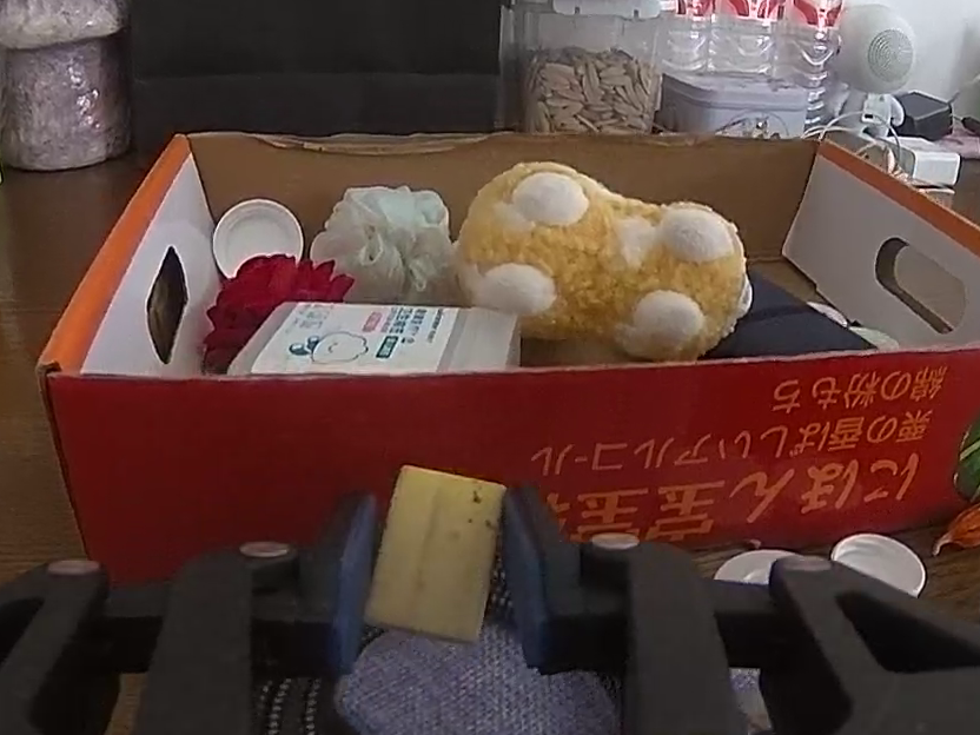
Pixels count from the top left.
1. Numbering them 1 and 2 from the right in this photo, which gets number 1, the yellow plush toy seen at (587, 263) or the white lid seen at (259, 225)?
the yellow plush toy
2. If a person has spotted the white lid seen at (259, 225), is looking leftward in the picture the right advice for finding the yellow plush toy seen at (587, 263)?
no
